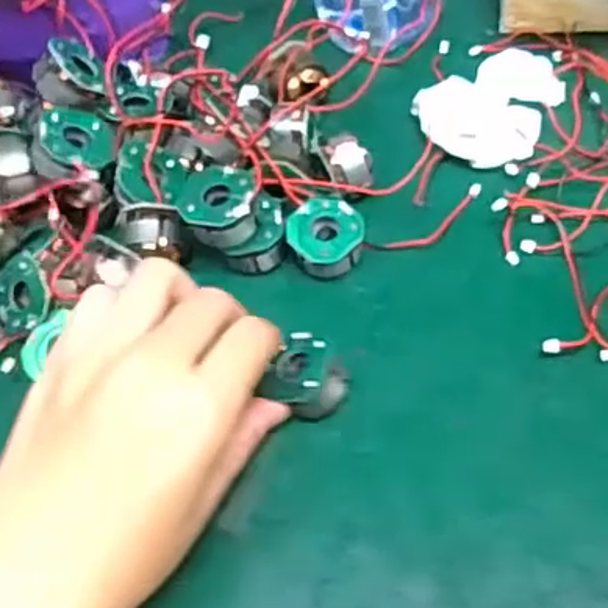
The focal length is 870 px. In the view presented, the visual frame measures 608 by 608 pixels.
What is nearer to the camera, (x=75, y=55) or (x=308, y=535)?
(x=308, y=535)

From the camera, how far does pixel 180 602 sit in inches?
12.43

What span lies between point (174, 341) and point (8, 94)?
0.170 m

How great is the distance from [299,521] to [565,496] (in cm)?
9.8

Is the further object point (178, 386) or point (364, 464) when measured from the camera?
point (364, 464)

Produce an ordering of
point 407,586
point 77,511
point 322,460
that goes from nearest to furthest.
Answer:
point 77,511 < point 407,586 < point 322,460

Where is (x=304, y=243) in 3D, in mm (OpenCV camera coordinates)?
(1, -26, 366)

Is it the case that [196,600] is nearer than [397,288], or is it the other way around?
[196,600]

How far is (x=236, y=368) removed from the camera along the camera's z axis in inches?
11.27

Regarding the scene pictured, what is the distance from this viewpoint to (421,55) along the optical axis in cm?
44.3

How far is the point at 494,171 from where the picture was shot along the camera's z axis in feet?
1.291

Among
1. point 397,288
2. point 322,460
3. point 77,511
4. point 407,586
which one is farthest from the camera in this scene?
point 397,288

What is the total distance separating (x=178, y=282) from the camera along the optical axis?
31.3 cm

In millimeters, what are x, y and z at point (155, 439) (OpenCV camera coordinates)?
(-45, 42, 274)

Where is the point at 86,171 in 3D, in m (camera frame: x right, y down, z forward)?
(-0.089, -0.055, 0.372)

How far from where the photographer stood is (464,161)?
1.309 ft

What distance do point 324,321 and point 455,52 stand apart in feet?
0.560

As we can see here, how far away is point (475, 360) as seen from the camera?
0.343 meters

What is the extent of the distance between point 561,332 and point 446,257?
63 millimetres

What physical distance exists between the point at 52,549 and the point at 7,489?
0.026m

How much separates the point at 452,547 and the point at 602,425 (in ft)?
0.241

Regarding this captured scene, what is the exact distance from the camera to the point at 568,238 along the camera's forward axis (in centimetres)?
36.4

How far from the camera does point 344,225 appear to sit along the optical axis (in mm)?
371
